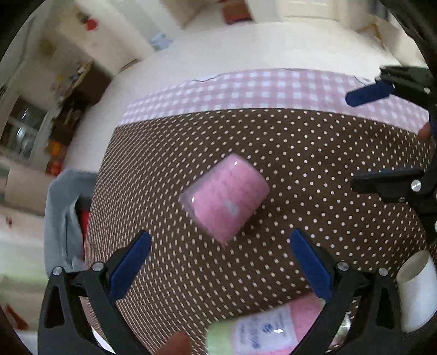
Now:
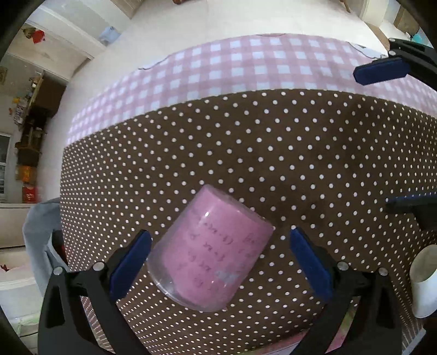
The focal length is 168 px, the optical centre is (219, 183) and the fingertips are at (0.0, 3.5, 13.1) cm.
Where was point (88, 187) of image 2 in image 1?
[132, 160]
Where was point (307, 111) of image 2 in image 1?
[307, 124]
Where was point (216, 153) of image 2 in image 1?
[241, 144]
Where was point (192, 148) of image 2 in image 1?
[226, 139]
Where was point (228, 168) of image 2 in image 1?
[248, 155]
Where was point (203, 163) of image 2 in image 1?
[232, 150]
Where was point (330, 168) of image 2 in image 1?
[319, 164]
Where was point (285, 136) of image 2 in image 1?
[289, 139]
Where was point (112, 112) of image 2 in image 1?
[168, 107]
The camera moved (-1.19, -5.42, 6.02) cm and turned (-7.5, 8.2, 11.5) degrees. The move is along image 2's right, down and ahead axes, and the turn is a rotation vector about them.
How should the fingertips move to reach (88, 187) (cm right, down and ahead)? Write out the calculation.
Same point in image 1: (132, 160)
Lens distortion: too large to triangulate
Depth by eye ≈ 20.2 cm
Right of the camera ≈ -20.3 cm
Down from the camera ≈ 0.7 cm
Offset = (right, down, depth) - fingertips = (-20.3, 0.7, 20.2) - (0.0, 3.5, 13.1) = (-20.3, -2.8, 7.1) cm
Between the fingers? no
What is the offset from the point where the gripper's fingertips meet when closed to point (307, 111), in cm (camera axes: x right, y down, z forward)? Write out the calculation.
Same point in image 1: (307, 124)
Lens distortion: large, but it has little effect on this depth
Corrected for the turn = (307, 124) rotated by (7.5, -8.2, -11.5) degrees = (267, 88)
Disparity in x = 267 - 307 = -40 px
Pixels from centre = 267 - 219 = 48 px
Depth = (focal length · move right - pixels from centre · move ahead) / disparity = (168 · (-1.19) - 48 · 6.02) / (-40) = (-199.92 - 288.96) / (-40) = -488.88 / (-40) = 12.2 cm
Right of the camera ≈ 7.6 cm
Down from the camera ≈ -6.3 cm
Offset = (right, down, depth) - fingertips = (7.6, -6.3, 12.2) - (0.0, 3.5, 13.1) = (7.6, -9.8, -0.9) cm
Between the fingers? no
